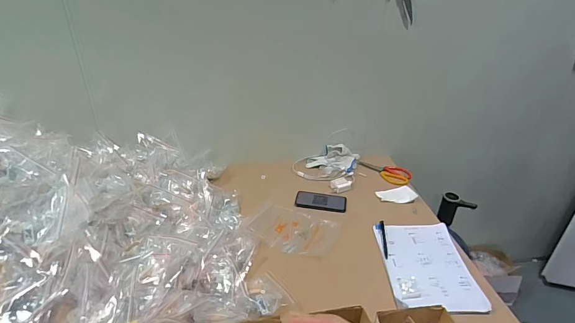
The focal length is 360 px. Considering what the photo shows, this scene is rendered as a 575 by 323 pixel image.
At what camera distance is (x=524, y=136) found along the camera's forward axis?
4.905 ft

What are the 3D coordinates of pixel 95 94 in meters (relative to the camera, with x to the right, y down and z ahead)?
(-0.600, -0.210, 1.118)

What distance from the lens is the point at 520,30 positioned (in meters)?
1.342

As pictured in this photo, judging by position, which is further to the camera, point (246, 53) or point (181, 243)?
point (246, 53)

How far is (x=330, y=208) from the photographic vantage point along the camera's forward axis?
111.7cm

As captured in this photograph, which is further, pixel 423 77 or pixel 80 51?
pixel 423 77

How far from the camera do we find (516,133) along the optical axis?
1510 mm

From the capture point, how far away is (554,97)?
1360 millimetres

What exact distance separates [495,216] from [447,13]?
956 millimetres

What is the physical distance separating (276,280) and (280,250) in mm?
109

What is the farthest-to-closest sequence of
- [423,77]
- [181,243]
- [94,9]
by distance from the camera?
[423,77]
[94,9]
[181,243]

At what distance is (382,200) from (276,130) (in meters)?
0.451

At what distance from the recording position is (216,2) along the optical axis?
112.3 cm

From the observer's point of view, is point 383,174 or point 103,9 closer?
point 103,9

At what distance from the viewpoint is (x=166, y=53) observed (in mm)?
1153

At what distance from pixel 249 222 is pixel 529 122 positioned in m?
1.222

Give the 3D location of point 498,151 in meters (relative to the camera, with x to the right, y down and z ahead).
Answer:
(0.929, -0.042, 1.578)

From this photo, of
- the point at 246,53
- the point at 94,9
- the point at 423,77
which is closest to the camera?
the point at 94,9

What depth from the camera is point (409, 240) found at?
3.267ft

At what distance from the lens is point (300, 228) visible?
1.040 meters

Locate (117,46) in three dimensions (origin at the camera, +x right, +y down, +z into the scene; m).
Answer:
(-0.523, -0.352, 1.099)

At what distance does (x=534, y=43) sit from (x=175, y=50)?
1294 mm

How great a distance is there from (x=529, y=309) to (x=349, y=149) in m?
1.309
